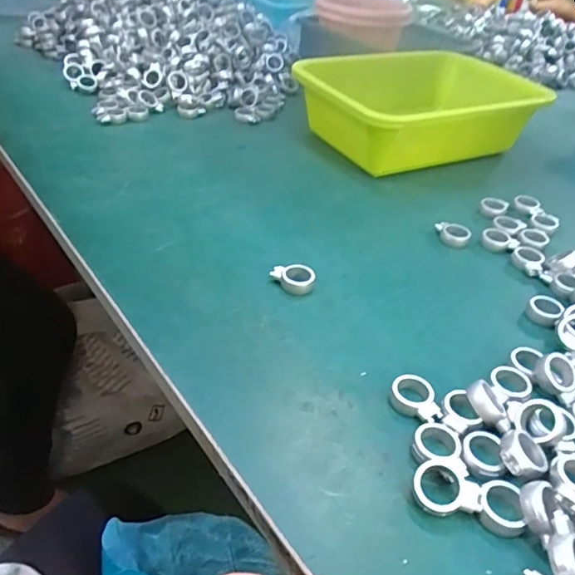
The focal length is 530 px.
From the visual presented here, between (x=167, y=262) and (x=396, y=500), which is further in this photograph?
(x=167, y=262)

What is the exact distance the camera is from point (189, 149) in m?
0.587

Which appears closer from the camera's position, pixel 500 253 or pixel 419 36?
pixel 500 253

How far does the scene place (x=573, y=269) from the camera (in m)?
0.436

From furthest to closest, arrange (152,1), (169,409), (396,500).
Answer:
(169,409)
(152,1)
(396,500)

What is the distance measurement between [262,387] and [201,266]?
13.6cm

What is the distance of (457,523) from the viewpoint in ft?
0.872

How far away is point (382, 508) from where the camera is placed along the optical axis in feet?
0.883

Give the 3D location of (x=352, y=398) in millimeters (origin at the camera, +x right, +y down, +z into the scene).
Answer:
(40, 69, 326)

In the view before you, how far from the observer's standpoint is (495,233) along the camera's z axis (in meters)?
0.477

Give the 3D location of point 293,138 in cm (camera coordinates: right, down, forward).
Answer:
(0.8, -18.3, 64.5)

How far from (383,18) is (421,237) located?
51.1cm

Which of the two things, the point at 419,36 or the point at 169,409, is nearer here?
the point at 419,36

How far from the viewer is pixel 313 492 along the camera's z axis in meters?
0.270

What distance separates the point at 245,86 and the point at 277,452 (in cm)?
56.3

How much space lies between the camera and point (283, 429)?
299 mm

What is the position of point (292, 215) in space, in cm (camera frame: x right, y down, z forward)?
(0.5, -6.6, 48.7)

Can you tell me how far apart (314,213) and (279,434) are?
25.1 cm

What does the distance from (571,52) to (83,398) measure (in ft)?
3.324

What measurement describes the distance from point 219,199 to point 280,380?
23.1 cm

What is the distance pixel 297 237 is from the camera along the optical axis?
0.462 metres

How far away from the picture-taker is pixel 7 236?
0.860 meters

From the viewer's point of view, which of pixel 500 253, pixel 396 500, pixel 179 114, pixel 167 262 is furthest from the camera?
pixel 179 114
